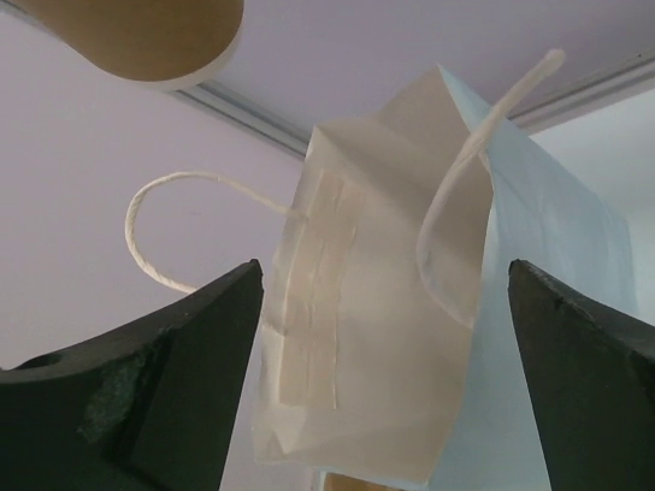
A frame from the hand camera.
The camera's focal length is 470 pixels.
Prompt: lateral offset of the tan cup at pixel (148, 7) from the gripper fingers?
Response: I'd say 0.061 metres left.

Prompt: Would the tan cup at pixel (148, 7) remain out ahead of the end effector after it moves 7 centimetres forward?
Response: no

